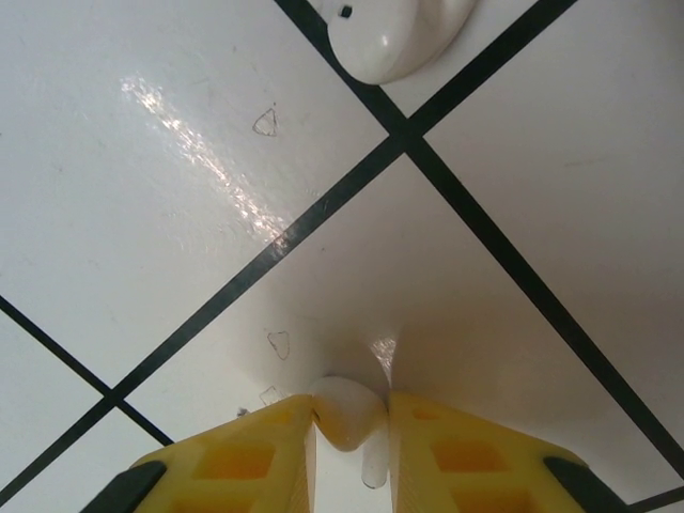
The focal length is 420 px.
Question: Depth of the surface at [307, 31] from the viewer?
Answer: 6.9 cm

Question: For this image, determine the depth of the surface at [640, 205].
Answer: 7.1 cm

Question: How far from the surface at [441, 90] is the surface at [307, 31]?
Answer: 2.4 cm

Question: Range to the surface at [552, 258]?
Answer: 7.7 cm

